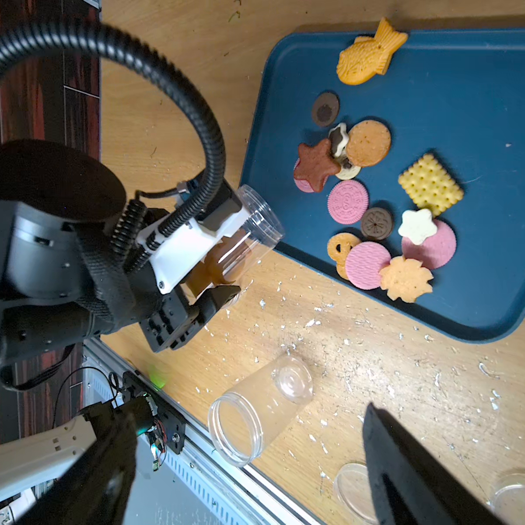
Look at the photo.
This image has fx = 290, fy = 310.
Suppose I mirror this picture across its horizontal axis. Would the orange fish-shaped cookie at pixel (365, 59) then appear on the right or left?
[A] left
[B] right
B
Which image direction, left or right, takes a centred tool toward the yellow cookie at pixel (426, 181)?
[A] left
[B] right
B
